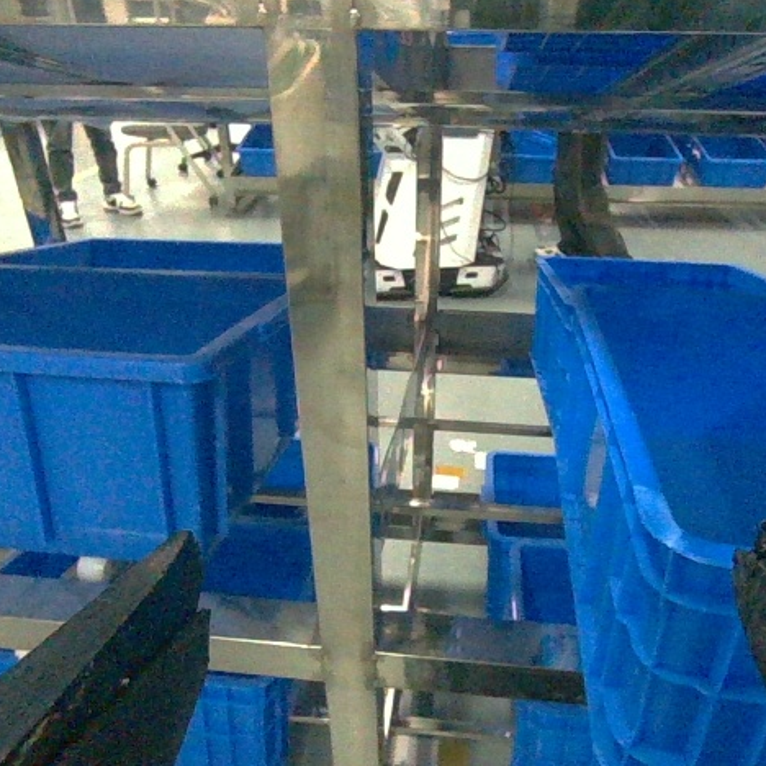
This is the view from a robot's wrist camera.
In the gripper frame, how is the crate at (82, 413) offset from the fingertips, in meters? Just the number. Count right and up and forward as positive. [-0.244, -0.183, 0.321]
